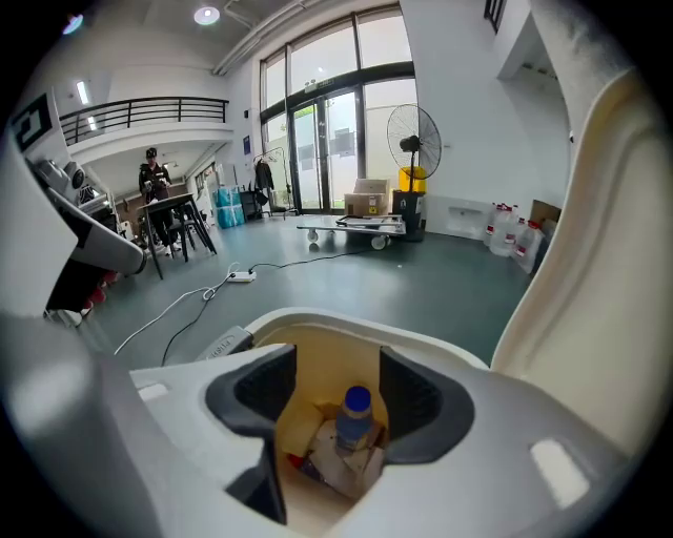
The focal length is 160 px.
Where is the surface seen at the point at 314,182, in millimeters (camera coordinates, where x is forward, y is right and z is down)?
(3145, -479, -1764)

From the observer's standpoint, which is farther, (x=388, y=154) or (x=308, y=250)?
(x=388, y=154)

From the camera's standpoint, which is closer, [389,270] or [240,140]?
[389,270]

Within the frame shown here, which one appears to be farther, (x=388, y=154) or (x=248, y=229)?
(x=248, y=229)

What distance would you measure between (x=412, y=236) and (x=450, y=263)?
0.69 metres

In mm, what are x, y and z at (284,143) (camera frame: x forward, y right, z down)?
(3024, -1218, -2798)

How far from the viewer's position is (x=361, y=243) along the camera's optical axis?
166.2 cm

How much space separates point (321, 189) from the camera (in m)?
3.14

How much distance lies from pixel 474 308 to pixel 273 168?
14.428 ft

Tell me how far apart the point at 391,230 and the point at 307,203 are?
265.6cm

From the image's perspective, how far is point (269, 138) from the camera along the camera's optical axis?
3.16m

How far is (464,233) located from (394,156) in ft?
5.40

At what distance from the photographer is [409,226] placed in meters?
2.04

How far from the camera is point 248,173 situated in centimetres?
349.1

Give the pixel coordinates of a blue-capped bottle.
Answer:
[357,413]

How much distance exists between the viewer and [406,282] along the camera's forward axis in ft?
3.20

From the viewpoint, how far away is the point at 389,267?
3.800 feet

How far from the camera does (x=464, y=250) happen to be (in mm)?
1433
